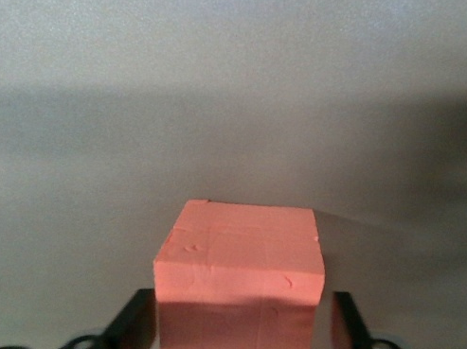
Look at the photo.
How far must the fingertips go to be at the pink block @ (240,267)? 49 mm
